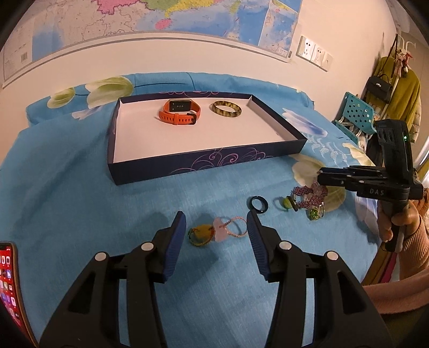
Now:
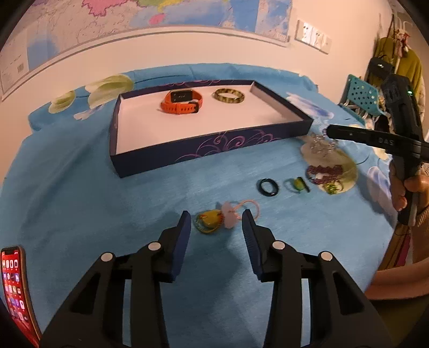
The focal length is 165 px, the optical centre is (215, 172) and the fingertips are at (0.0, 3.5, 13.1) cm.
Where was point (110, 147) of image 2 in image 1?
[107, 154]
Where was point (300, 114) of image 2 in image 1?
[295, 133]
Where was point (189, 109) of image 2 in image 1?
[187, 121]
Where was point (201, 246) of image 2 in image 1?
[192, 258]
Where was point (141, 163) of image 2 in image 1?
[137, 173]
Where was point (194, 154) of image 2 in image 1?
[189, 168]
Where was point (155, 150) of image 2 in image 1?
[152, 161]
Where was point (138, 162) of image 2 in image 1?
[135, 171]
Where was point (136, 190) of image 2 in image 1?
[132, 199]
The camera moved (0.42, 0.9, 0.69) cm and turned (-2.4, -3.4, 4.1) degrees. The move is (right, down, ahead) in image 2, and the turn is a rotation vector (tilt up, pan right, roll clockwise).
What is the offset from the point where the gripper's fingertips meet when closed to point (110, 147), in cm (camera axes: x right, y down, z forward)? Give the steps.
In image 1: (107, 154)
Lens distortion: too large to triangulate
Depth ≈ 14.1 cm
Right of the camera ≈ -10.6 cm
Down from the camera ≈ -2.5 cm
Offset = (right, down, depth) − fingertips = (-10.6, -2.5, 14.1) − (0.0, 3.5, 13.1) = (-10.6, -6.0, 1.0) cm
Between the fingers? no
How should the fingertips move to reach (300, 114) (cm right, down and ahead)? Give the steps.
In image 1: (295, 133)
Lens distortion: too large to triangulate
Depth ≈ 25.5 cm
Right of the camera ≈ 15.3 cm
Down from the camera ≈ -10.5 cm
Offset = (right, down, depth) − fingertips = (15.3, -10.5, 25.5) − (0.0, 3.5, 13.1) = (15.3, -14.0, 12.4) cm
Between the fingers? no
